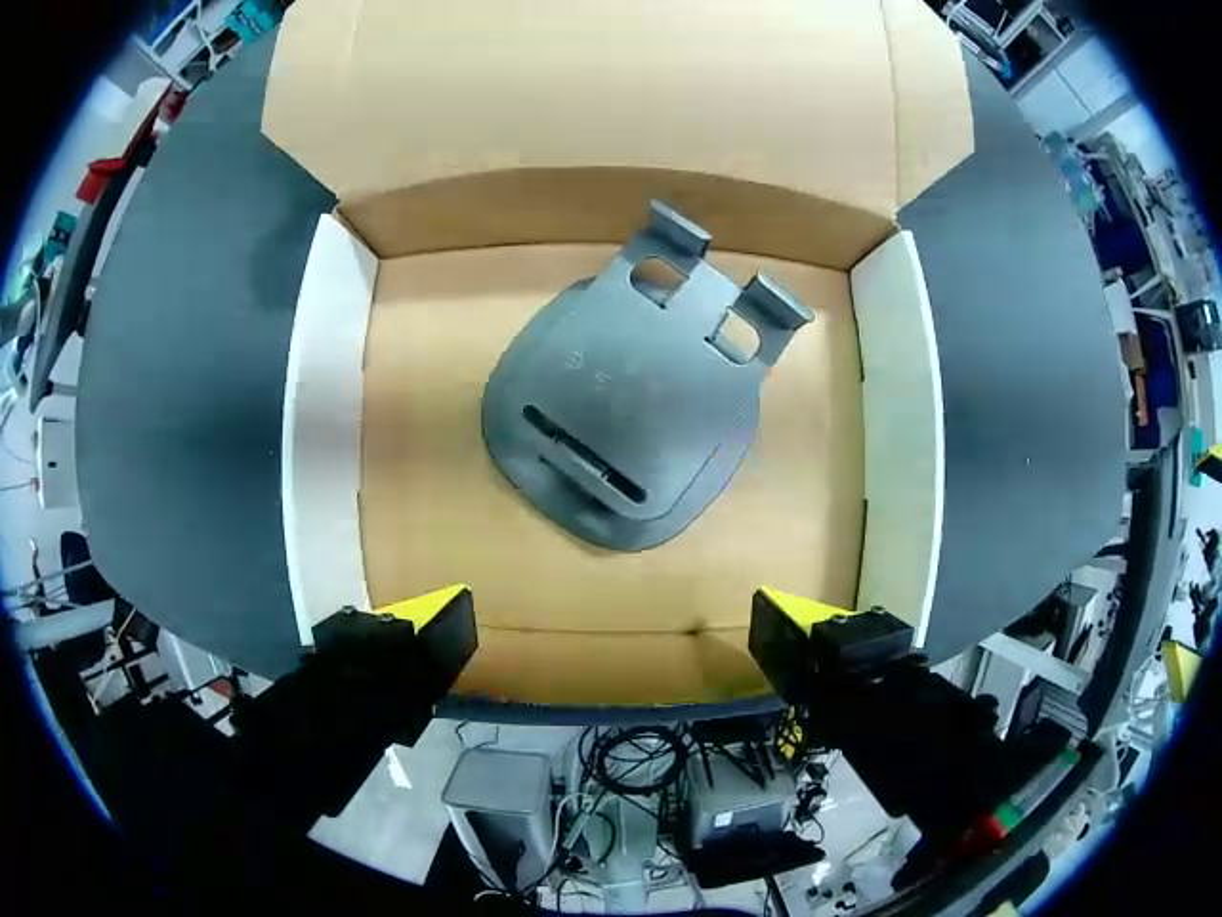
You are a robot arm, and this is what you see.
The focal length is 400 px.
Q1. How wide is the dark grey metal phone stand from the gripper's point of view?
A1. 8.1 cm

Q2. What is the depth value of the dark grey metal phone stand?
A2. 11.0 cm

